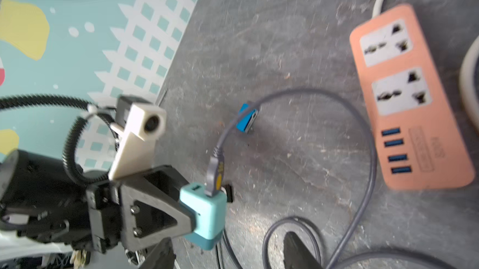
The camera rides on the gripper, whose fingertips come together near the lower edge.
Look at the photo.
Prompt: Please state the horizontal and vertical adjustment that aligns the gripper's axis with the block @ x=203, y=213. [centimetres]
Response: Move the gripper 1.9 cm to the left and 2.8 cm down.

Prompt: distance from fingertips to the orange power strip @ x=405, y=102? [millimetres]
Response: Distance is 191 mm.

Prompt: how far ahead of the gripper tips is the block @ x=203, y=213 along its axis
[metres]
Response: The block @ x=203, y=213 is 0.054 m ahead.

